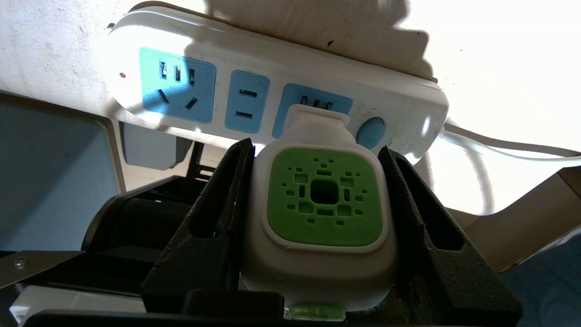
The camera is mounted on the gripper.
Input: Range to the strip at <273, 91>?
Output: about 14.4 centimetres
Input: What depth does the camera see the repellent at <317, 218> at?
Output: about 7.9 centimetres
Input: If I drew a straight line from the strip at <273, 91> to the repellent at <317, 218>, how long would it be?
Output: about 8.4 centimetres
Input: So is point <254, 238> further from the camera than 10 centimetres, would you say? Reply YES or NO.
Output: NO
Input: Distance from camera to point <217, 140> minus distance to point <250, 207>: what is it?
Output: about 9.1 centimetres
